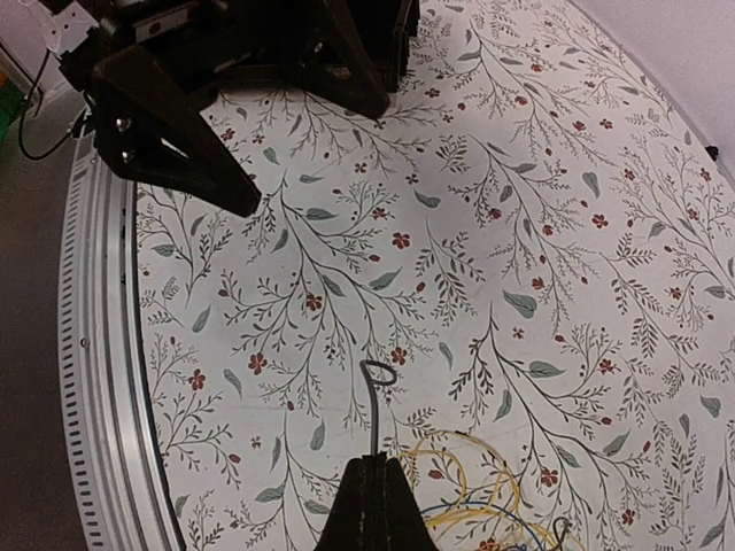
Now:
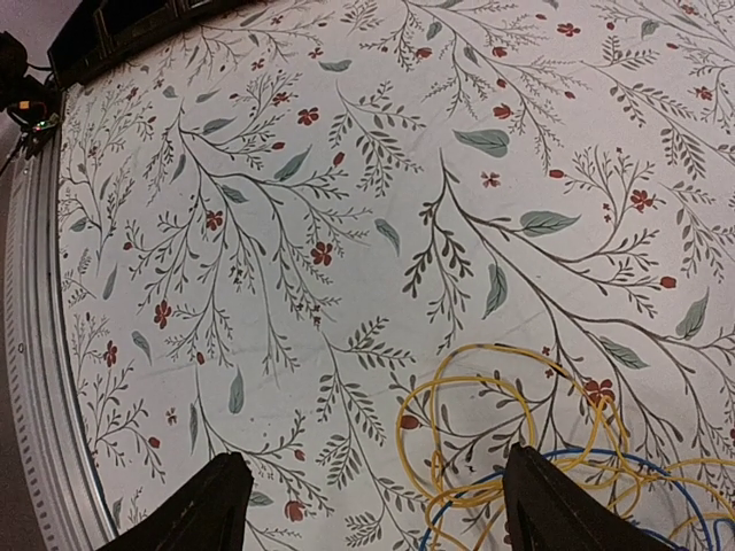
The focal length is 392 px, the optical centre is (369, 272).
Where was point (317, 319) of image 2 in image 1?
[388, 400]
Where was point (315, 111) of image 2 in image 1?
[407, 238]
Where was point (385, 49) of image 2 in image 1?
[467, 199]
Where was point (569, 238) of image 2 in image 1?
[555, 382]
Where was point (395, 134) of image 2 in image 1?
[463, 281]
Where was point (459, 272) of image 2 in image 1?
[485, 390]
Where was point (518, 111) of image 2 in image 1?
[547, 286]
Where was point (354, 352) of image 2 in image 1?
[410, 426]
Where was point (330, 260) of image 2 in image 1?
[404, 361]
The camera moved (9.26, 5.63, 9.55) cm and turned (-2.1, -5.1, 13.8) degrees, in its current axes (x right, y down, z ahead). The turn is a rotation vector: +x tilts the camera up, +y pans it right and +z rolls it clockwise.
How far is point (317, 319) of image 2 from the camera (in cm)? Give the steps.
In image 1: (388, 400)
Lens distortion: small
Corrected for the turn = (388, 400) rotated by (2.1, 5.1, -13.8) degrees = (451, 373)
Disparity in x = 451 - 317 = 134 px
Pixels from centre = 451 - 369 = 82 px
Depth = (focal length * move right - pixels from centre * move ahead) / disparity = (392 * 9.26 - 82 * 9.55) / 134 = (3629.92 - 783.1) / 134 = 2846.82 / 134 = 21.2 cm
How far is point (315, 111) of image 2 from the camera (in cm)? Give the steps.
In image 1: (407, 238)
Lens distortion: too large to triangulate
Estimated depth ~ 25.3 cm
